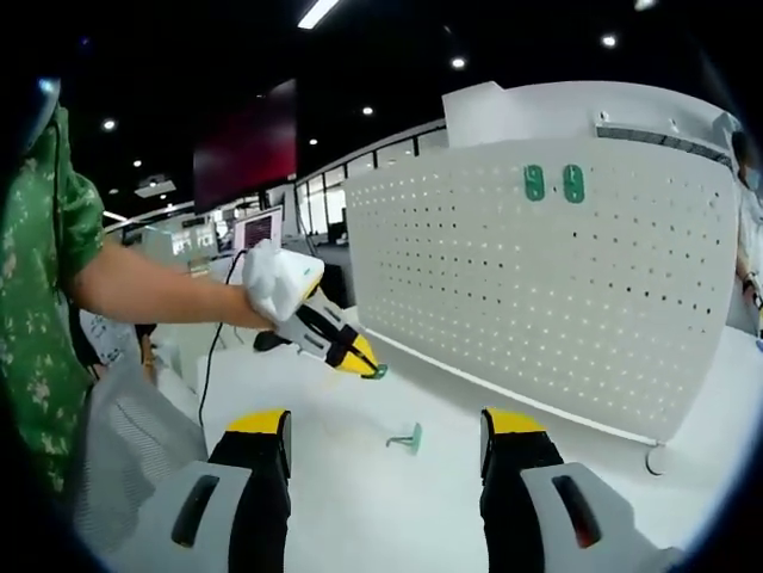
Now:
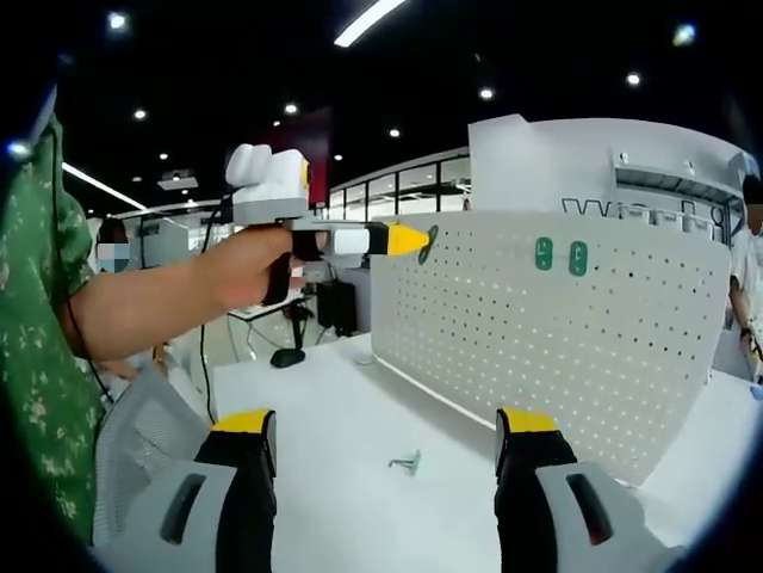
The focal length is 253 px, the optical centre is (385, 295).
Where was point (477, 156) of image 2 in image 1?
[453, 126]
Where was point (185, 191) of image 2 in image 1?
[163, 196]
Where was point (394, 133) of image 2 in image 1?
[367, 110]
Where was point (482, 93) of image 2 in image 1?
[453, 63]
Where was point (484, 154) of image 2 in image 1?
[460, 123]
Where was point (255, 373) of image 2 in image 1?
[239, 359]
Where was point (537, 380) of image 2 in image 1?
[544, 328]
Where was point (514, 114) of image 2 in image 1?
[488, 81]
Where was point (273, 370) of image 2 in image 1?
[256, 354]
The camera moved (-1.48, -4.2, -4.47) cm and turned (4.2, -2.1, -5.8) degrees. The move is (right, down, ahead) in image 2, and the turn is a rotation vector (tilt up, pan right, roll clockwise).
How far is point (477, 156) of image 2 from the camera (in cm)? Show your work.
In image 1: (453, 126)
Lens distortion: too large to triangulate
Depth by eye: about 250.2 cm
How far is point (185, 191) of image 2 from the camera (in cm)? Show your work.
In image 1: (163, 196)
Lens distortion: too large to triangulate
Depth by eye: about 410.7 cm
